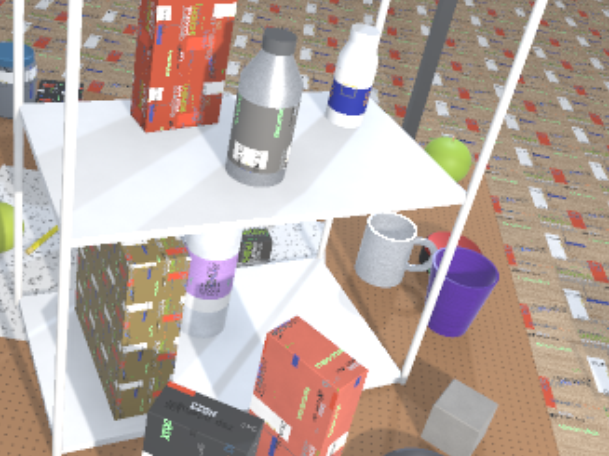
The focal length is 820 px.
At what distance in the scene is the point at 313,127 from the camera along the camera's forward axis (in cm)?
88.3

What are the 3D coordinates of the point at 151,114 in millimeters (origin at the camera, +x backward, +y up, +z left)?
(-796, 111, 149)

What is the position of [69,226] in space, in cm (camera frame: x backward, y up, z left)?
(-63.7, 0.1, 18.4)

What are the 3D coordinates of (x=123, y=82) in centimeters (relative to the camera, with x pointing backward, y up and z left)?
(-282.5, 50.5, 62.9)

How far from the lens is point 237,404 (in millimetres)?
884

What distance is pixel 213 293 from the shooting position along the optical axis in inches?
36.10

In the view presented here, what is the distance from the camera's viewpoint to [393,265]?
1096 millimetres

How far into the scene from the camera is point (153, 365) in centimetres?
80.9

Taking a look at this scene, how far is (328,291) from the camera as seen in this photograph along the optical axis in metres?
1.071

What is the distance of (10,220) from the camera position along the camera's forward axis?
0.989m

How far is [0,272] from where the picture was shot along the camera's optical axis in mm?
989

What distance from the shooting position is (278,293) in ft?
3.439
